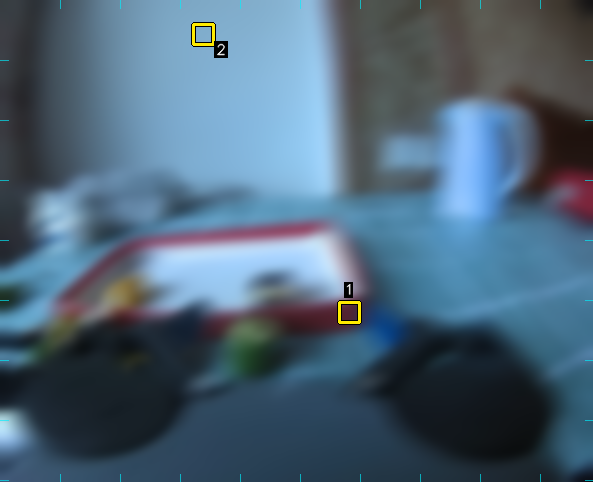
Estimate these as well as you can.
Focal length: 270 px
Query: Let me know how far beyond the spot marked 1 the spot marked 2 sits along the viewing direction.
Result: 467 mm
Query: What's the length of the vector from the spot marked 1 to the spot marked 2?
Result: 897 mm
